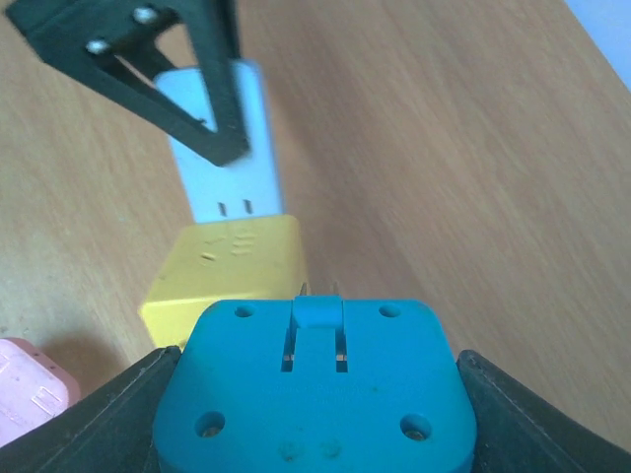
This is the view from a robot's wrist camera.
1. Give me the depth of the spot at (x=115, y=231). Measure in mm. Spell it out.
Two hundred ninety millimetres.
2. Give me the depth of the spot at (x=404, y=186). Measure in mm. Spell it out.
Three hundred thirty-five millimetres.
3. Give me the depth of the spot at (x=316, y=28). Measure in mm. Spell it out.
Three hundred fifty-eight millimetres.
